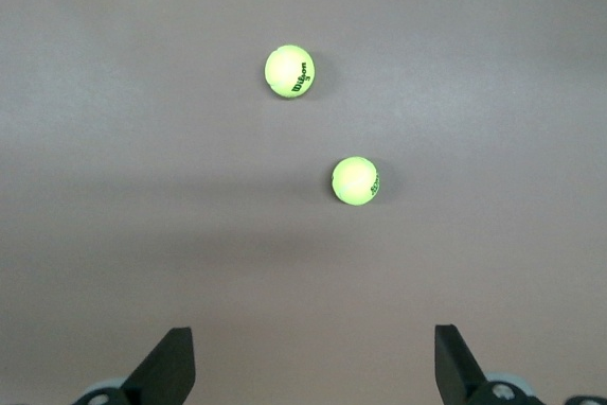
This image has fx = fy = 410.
The physical width of the tennis ball @ (290,70) comes out to 6.6 cm.
